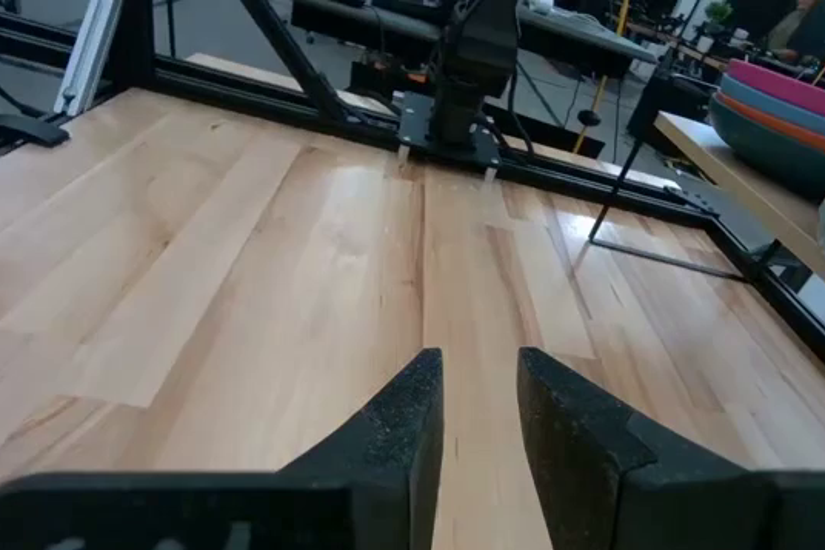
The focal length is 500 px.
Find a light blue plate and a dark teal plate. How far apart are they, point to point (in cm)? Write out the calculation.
Light blue plate: at (738, 91), depth: about 35.1 cm
Dark teal plate: at (791, 162), depth: about 32.0 cm
Offset across the image: about 6.0 cm
Depth offset = 35.1 - 32.0 = 3.1 cm
Total distance = sqrt(offset across the image^2 + depth offset^2) = sqrt(6.0^2 + 3.1^2) = 6.8 cm
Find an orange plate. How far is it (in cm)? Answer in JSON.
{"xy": [799, 133], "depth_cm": 31.0}
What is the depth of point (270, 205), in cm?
41.8
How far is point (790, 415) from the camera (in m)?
0.380
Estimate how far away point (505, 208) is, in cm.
54.3
